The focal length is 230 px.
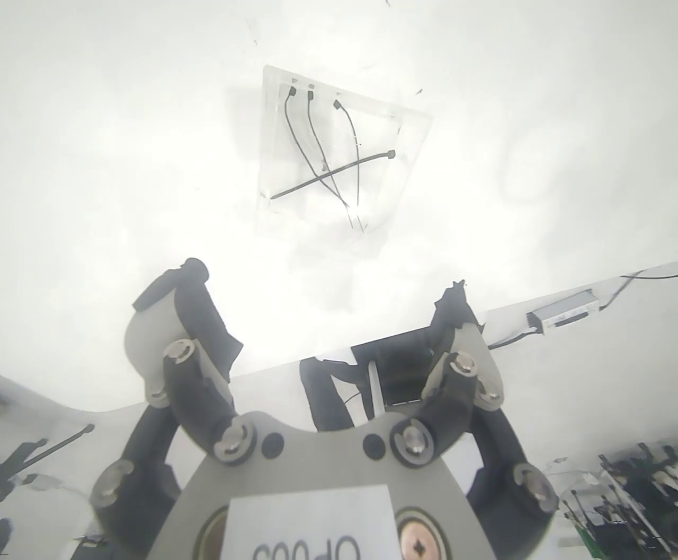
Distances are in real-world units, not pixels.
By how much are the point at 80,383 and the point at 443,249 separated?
1.590 ft

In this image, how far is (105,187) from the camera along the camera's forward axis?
0.595 ft

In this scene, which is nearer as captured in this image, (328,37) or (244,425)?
(244,425)

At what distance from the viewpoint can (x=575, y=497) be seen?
3.37 meters

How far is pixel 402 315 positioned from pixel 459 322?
17.6 cm

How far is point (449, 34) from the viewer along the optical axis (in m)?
0.14

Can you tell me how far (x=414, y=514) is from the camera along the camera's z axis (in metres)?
0.05

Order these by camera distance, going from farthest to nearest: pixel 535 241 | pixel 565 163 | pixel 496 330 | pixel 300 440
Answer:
pixel 496 330 → pixel 535 241 → pixel 565 163 → pixel 300 440

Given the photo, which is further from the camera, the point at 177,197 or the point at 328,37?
the point at 177,197

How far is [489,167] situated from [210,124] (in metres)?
0.21

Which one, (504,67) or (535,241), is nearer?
(504,67)

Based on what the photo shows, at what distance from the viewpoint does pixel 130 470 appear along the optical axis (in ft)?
0.21

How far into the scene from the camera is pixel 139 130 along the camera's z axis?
161mm

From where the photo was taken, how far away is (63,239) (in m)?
0.20

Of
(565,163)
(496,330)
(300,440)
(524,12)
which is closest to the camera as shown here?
(300,440)

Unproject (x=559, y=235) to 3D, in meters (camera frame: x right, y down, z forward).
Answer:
(0.218, -0.039, 0.220)

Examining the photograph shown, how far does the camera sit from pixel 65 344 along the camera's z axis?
0.28 m

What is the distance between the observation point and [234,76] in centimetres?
14.7

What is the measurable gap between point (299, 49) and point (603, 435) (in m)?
3.56

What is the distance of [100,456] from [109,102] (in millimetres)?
2965

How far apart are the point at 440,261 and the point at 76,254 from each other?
1.109 feet

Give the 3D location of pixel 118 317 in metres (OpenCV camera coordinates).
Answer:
(-0.226, 0.043, 0.257)

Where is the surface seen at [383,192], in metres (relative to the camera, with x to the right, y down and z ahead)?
(0.047, -0.069, 0.192)
